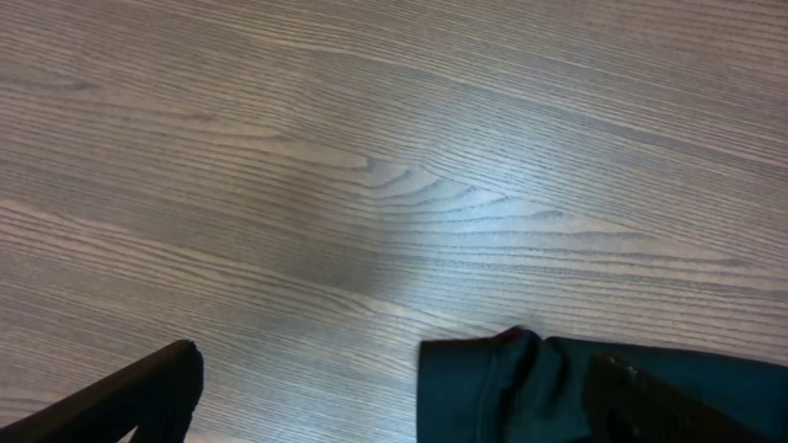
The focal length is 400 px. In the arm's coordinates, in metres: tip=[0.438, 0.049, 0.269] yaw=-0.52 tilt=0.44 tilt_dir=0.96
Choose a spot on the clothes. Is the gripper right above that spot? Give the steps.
Clothes: at (517, 388)
Spot straight below the gripper: (380, 255)
Offset right in the picture ≈ 0.126 m
Offset up in the picture ≈ -0.120 m
Picture right, in the arm's axes = (cos(yaw), sin(yaw)) = (cos(-0.52), sin(-0.52)) = (0.868, -0.497)
Picture up, in the arm's axes = (-sin(yaw), cos(yaw)) = (0.497, 0.868)
Move = offset right · picture right + offset up · picture up = 0.126 · (0.868, -0.497) + (-0.120) · (0.497, 0.868) = (0.050, -0.167) m
Target = tip + move = (0.438, 0.049) + (0.050, -0.167) = (0.488, -0.118) m
Distance to move = √(0.050² + (-0.167)²) = 0.174 m
Lined up (within 0.02 m)? 0.174 ≥ 0.02, so no
